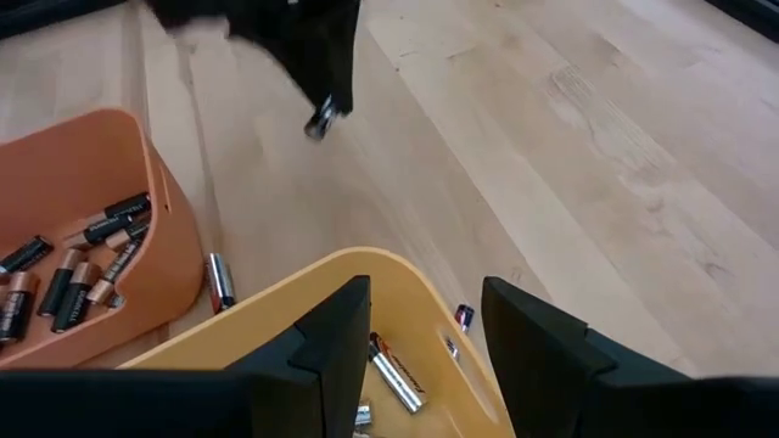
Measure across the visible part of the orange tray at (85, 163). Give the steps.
Physical size: about 15.8 cm
Edges: (101, 110), (101, 352)
Apparent size = 352 - 110 = 242 px
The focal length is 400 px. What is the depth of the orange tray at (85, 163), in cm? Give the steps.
Distance = focal length * physical size / apparent size = 400 * 15.8 / 242 = 26.1 cm
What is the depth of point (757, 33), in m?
0.346
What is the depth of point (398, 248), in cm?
27.3
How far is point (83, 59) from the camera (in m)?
0.444
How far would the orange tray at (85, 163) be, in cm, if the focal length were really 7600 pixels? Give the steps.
Distance = focal length * physical size / apparent size = 7600 * 15.8 / 242 = 496.2 cm
